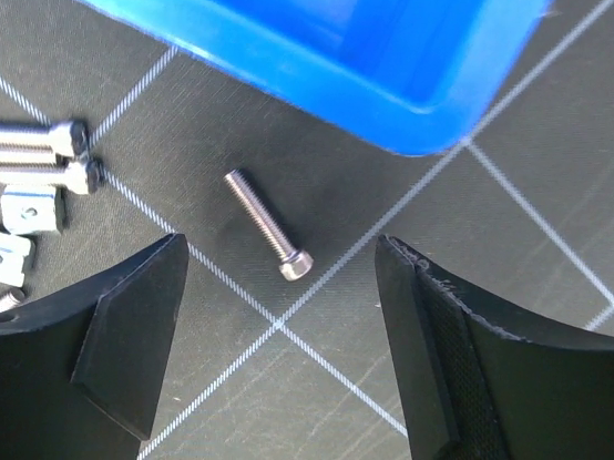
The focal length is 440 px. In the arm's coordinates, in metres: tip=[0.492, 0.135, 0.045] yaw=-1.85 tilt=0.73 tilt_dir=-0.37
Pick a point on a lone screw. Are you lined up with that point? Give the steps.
Lone screw: at (268, 224)
Going straight down, the gripper lands at: (275, 229)
Error right in the image ≈ -0.003 m
Error up in the image ≈ 0.002 m
Image right, in the arm's axes = (cos(yaw), sin(yaw)) = (cos(-1.85), sin(-1.85)) = (-0.276, -0.961)
Image up, in the arm's axes = (-sin(yaw), cos(yaw)) = (0.961, -0.276)
Move = error right · image right + error up · image up = -0.003 · (-0.276, -0.961) + 0.002 · (0.961, -0.276) = (0.003, 0.002) m
Goal = tip + move = (0.492, 0.135) + (0.003, 0.002) = (0.495, 0.137) m
Distance to move = √(0.003² + 0.002²) = 0.004 m
Lined up (within 0.02 m)? 0.004 < 0.02, so yes
